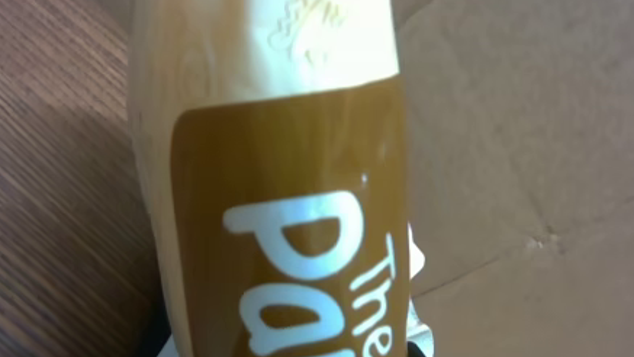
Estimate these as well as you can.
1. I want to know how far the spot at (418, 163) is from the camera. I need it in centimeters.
The camera is 27.3 cm from the spot at (418, 163).
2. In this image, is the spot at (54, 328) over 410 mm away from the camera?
No.
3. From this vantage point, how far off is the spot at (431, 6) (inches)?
Roughly 9.1 in from the viewpoint.
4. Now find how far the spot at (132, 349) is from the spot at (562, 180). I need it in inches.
~8.9 in
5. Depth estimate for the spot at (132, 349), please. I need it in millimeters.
It's roughly 195 mm from the lens.
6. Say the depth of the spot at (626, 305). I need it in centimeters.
The depth is 26.6 cm.
